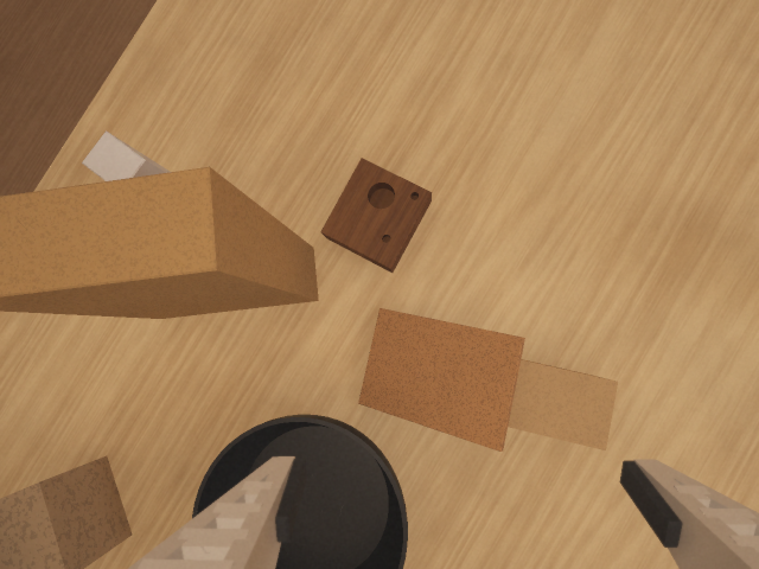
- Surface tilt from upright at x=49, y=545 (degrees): 90
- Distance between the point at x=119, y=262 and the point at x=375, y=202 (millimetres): 210
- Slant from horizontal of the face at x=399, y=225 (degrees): 0
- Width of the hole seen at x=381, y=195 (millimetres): 20
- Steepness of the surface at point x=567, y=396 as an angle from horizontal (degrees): 0
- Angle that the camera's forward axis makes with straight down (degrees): 8
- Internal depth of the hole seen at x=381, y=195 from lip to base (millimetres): 15
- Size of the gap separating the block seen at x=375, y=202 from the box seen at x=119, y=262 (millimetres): 13
